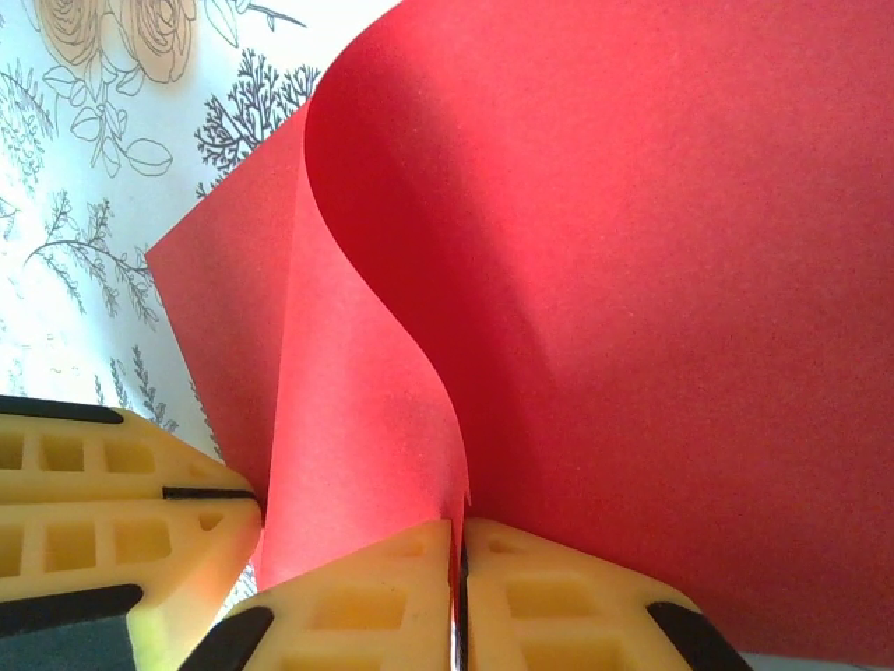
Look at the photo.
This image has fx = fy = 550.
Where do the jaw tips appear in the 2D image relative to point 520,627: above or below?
Above
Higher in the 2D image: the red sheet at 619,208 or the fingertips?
The red sheet at 619,208
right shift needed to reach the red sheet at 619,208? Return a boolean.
True
